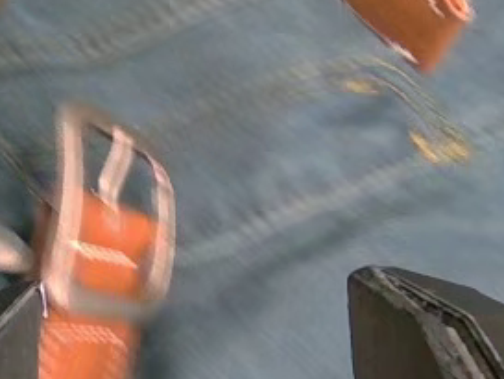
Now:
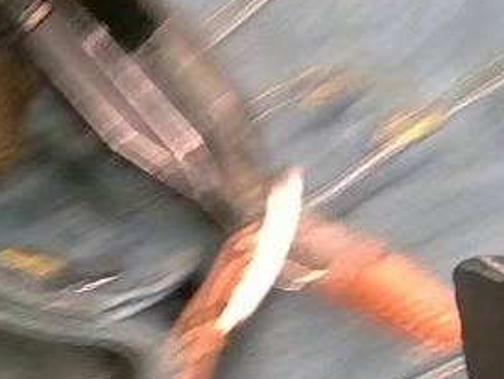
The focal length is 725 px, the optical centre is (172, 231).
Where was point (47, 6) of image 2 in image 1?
moved
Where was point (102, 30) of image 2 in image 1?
moved
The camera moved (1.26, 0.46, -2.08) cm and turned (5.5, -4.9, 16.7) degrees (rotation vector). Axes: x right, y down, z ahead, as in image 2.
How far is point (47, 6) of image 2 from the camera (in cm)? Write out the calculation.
In image 1: it moved, so can't triangulate
Estimated depth ≈ 15.0 cm
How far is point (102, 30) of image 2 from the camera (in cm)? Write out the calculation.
In image 1: it moved, so can't triangulate
Estimated depth ≈ 15.9 cm
